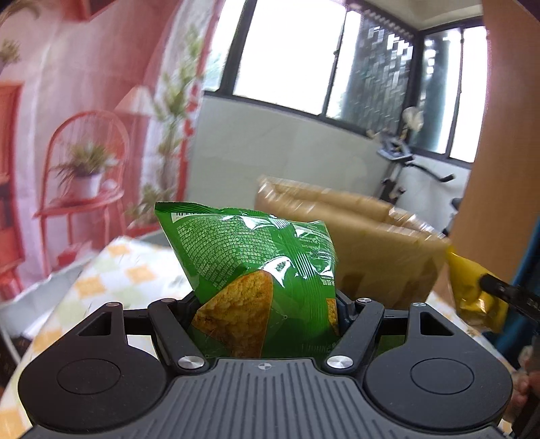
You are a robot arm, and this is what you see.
Comparing how far the yellow snack bag at (x=473, y=287) and the green chip bag at (x=257, y=257) are from the camera, the nearer is the green chip bag.
The distance of the tape-wrapped cardboard box at (x=371, y=243) from the yellow snack bag at (x=473, y=287) is about 14.9 centimetres.
The real-world distance between the printed pink backdrop at (x=68, y=135) and the green chip bag at (x=257, y=257) is approximately 89.4 centimetres.
From the viewpoint of this photo, the printed pink backdrop at (x=68, y=135) is 61.2 centimetres away.
The range from the camera to the table at (x=111, y=270) is 41.3 centimetres.
